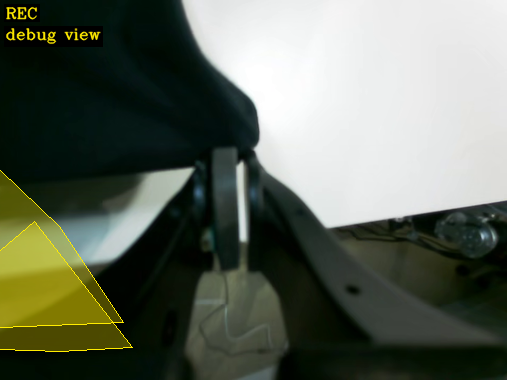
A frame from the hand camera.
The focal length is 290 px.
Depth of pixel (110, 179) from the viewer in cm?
Looks like 13.2 centimetres.
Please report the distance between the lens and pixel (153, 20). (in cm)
Maybe 11.7 centimetres.
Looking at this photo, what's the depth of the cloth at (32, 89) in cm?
About 10.9 centimetres.
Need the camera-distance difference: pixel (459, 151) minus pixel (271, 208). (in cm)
About 20.1 centimetres further away.
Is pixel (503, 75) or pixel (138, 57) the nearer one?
Going with pixel (138, 57).
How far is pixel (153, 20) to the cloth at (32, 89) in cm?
They're about 5.5 centimetres apart.
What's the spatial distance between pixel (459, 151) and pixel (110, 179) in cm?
Roughly 30.9 centimetres in a straight line.
